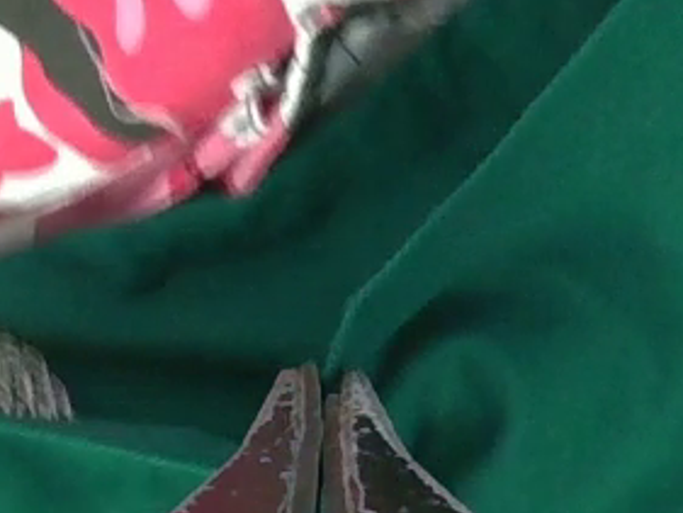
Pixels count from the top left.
Input: Compute the depth of the spot at x=42, y=482 in camera coordinates.
Output: 7.6 inches
Input: How far does the spot at x=42, y=482 sit from the spot at x=448, y=54?
Output: 4.7 inches
Input: How far are the spot at x=387, y=25 and the spot at x=463, y=475 from each other?
Output: 3.7 inches
